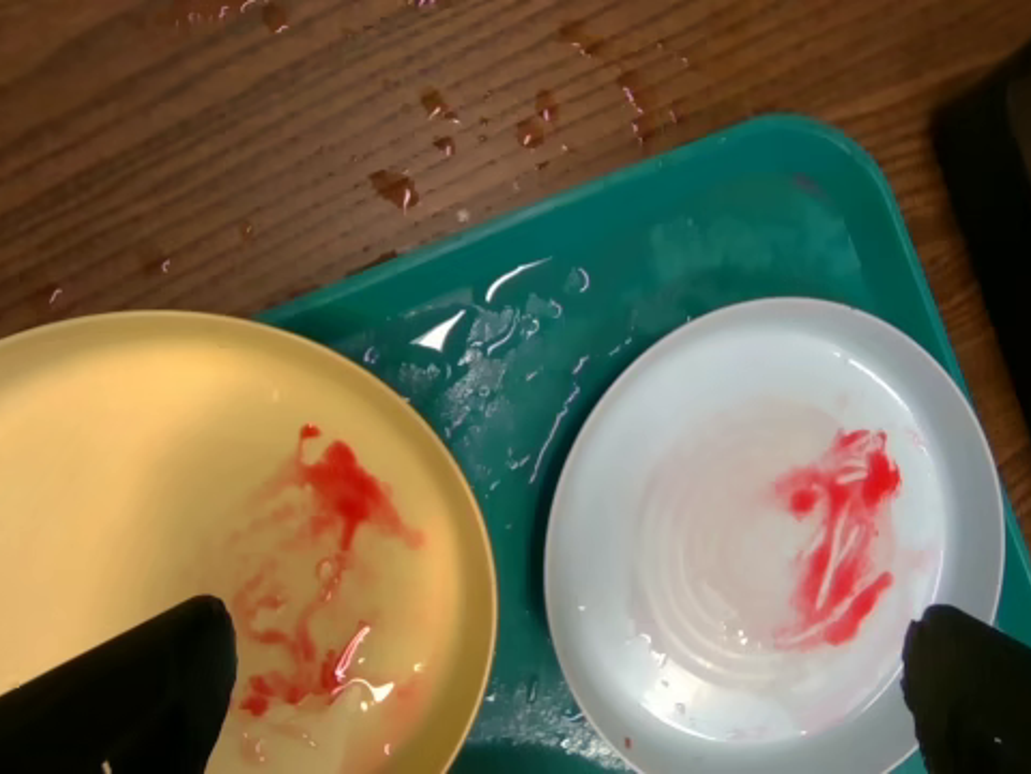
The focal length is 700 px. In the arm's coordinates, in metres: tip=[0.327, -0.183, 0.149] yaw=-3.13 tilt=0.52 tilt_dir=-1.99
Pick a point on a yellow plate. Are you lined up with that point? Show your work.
Yellow plate: at (123, 474)
Spot straight below the gripper: (472, 502)
Gap right in the image ≈ -0.103 m
Gap up in the image ≈ 0.008 m
Image right, in the arm's axes = (cos(yaw), sin(yaw)) = (cos(-3.13), sin(-3.13)) = (-1.000, -0.012)
Image up, in the arm's axes = (-sin(yaw), cos(yaw)) = (0.012, -1.000)
Move = gap right × image right + gap up × image up = -0.103 × (-1.000, -0.012) + 0.008 × (0.012, -1.000) = (0.103, -0.007) m
Goal = tip + move = (0.327, -0.183) + (0.103, -0.007) = (0.430, -0.190) m
Length of the move = √(0.103² + (-0.007)²) = 0.103 m
Lined up (within 0.02 m)? 0.103 ≥ 0.02, so no
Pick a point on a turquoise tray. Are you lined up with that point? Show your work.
Turquoise tray: at (499, 323)
Spot straight below the gripper: (472, 502)
Gap right in the image ≈ 0.012 m
Gap up in the image ≈ 0.059 m
Image right, in the arm's axes = (cos(yaw), sin(yaw)) = (cos(-3.13), sin(-3.13)) = (-1.000, -0.012)
Image up, in the arm's axes = (-sin(yaw), cos(yaw)) = (0.012, -1.000)
Move = gap right × image right + gap up × image up = 0.012 × (-1.000, -0.012) + 0.059 × (0.012, -1.000) = (-0.011, -0.059) m
Goal = tip + move = (0.327, -0.183) + (-0.011, -0.059) = (0.316, -0.242) m
Length of the move = √((-0.011)² + (-0.059)²) = 0.060 m
Lined up (within 0.02 m)? 0.060 ≥ 0.02, so no
